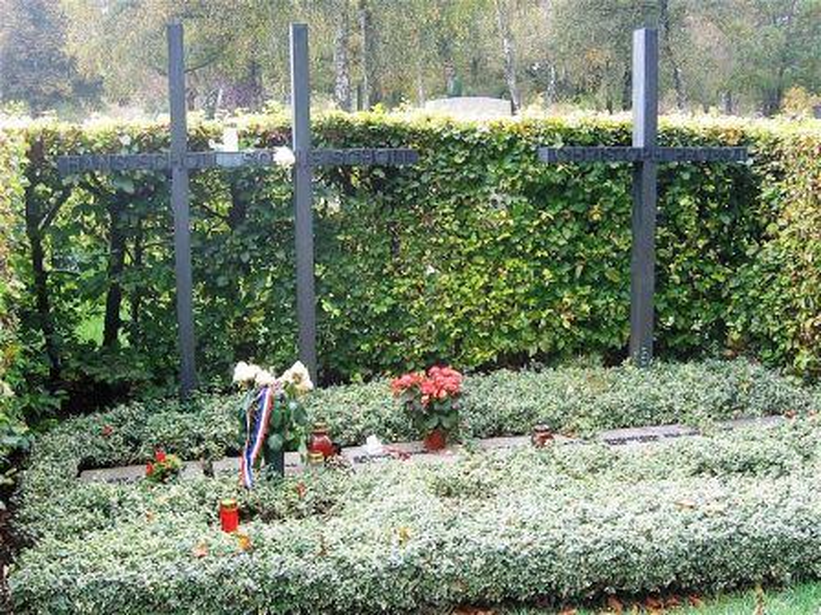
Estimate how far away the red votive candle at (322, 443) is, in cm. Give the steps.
Opposite edges: (325, 423), (325, 459)
Real size: about 20.8 cm
Size in pixels = 459 - 423 = 36 px
Focal length: about 920 px
Depth = focal length * real size / size in pixels = 920 * 20.8 / 36 = 531.6 cm
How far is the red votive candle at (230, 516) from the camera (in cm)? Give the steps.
Opposite edges: (229, 499), (229, 532)
Real size: about 14.8 cm
Size in pixels = 532 - 499 = 33 px
Depth = focal length * real size / size in pixels = 920 * 14.8 / 33 = 412.6 cm
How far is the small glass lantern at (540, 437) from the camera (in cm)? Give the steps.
Opposite edges: (540, 423), (540, 447)
Real size: about 14.9 cm
Size in pixels = 447 - 423 = 24 px
Depth = focal length * real size / size in pixels = 920 * 14.9 / 24 = 571.2 cm
